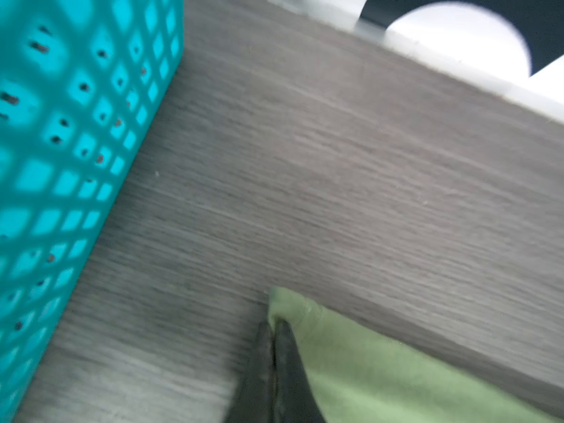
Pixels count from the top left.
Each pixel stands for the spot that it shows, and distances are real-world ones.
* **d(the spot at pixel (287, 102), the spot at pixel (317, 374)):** 0.12m
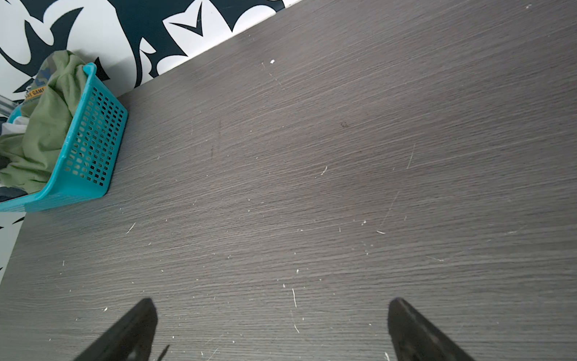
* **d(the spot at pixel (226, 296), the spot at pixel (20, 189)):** 0.47m
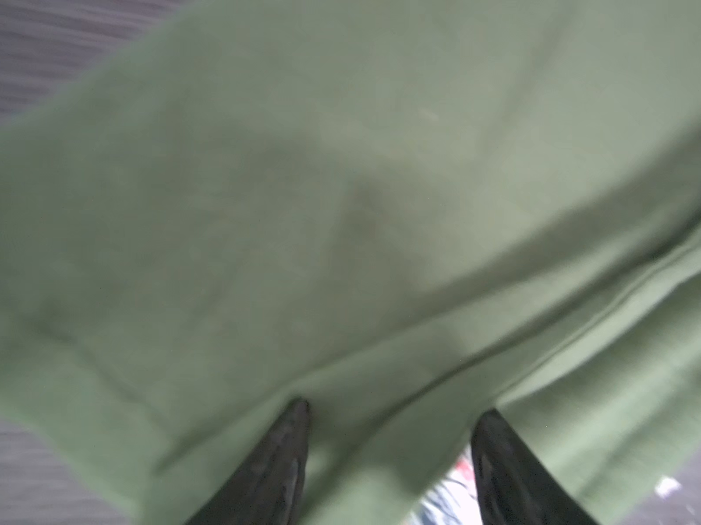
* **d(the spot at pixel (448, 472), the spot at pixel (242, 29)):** 0.15m
